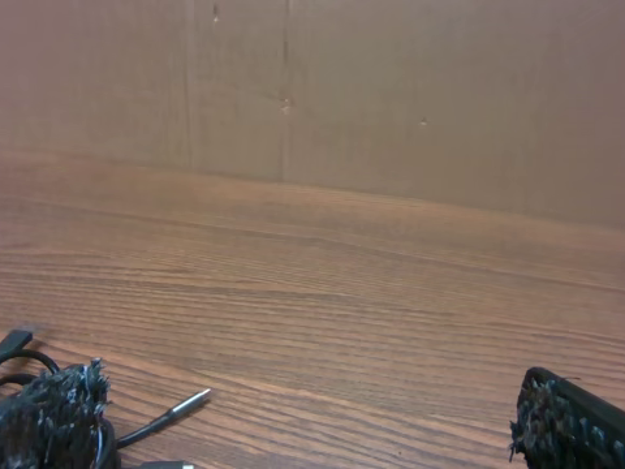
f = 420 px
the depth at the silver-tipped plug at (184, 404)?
About 11.4 in.
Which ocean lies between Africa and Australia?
The Indian Ocean
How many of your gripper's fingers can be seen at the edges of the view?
Two
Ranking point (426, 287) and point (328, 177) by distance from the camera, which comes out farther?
Farther: point (328, 177)
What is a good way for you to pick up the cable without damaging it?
Grip it gently by the stiff part of the connector and lift slowly, without yanking or sharply bending the cord.
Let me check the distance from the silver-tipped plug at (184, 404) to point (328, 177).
Approximately 16.2 in.
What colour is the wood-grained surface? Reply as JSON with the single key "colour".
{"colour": "brown"}
